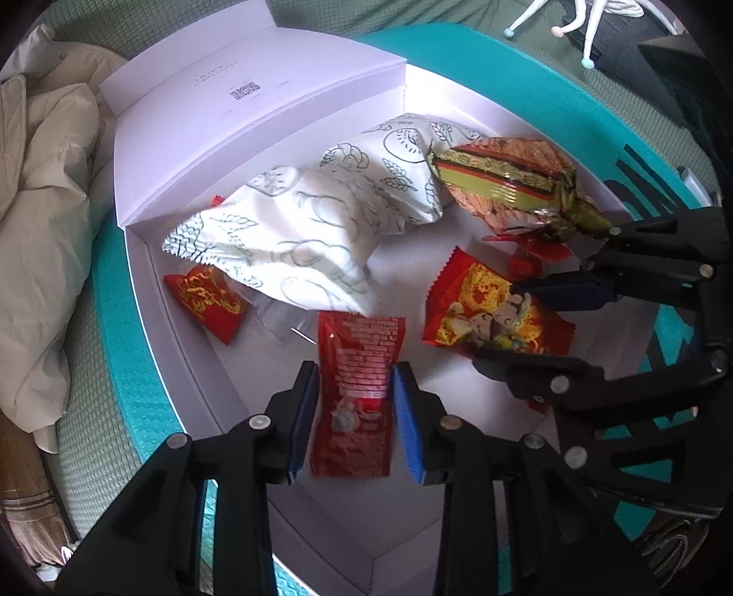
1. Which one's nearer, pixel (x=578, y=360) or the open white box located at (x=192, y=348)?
pixel (x=578, y=360)
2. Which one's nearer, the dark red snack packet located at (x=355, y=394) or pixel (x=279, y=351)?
dark red snack packet located at (x=355, y=394)
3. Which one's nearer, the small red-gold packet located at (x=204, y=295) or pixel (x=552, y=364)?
pixel (x=552, y=364)
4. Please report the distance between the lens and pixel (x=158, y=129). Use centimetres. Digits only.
14.3
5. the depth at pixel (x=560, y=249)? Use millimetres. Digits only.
110
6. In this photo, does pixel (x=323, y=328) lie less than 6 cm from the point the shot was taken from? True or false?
False
